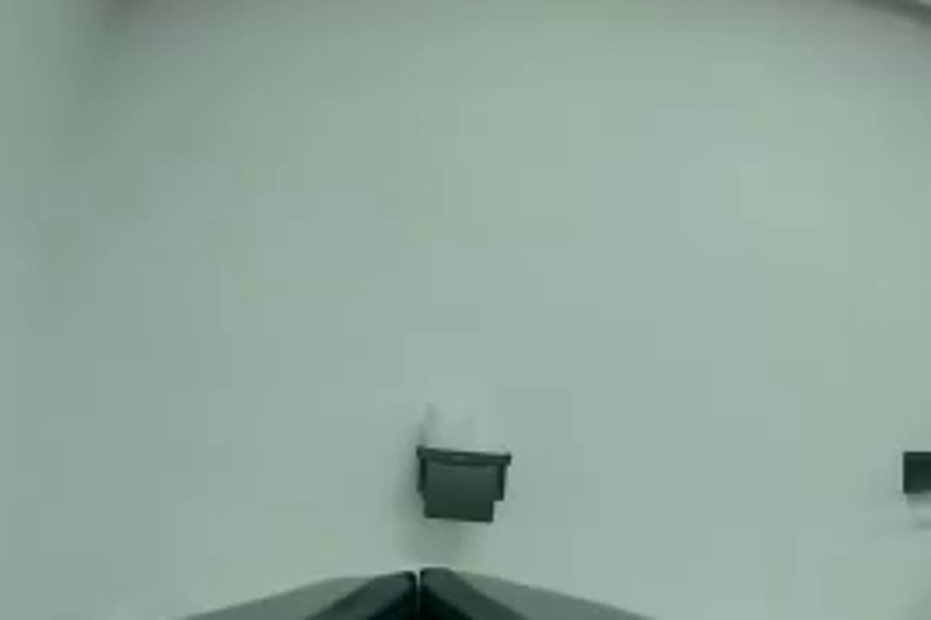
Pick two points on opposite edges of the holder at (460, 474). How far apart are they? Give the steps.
Physical size ≈ 18.6 cm
Edge pixels: (419, 482), (506, 488)
Size in the image = √((506 - 419)² + (488 - 482)²) = 87 px
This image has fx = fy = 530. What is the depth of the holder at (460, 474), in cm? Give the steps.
Depth = focal length · physical size / size in the image = 530 · 18.6 / 87 = 113.3 cm
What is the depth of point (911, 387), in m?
1.138
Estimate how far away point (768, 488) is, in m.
1.124
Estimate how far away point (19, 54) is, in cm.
118.8
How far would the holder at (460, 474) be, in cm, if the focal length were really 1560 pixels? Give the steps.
Depth = focal length · physical size / size in the image = 1560 · 18.6 / 87 = 333.5 cm
